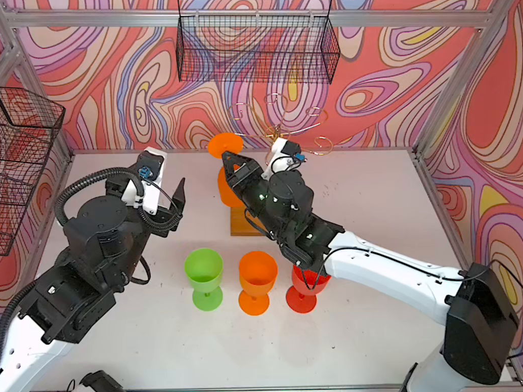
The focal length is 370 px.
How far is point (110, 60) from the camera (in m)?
1.034
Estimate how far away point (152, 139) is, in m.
1.240
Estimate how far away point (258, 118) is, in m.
1.198
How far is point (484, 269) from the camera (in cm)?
46.8
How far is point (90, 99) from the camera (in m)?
1.125
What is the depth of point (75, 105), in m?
1.137
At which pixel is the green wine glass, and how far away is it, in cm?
(205, 267), 83.8 cm
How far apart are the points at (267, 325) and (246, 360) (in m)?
0.093
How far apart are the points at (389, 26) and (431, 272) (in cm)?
74.9
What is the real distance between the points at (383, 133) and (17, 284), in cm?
119.8
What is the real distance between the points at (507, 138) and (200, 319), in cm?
85.5
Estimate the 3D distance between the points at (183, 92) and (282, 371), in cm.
79.3
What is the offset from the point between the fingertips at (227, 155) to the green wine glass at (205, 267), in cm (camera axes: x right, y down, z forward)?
-5.0, 24.7, 9.0
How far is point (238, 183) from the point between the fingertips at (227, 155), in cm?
11.0
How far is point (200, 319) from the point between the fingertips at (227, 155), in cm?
41.0
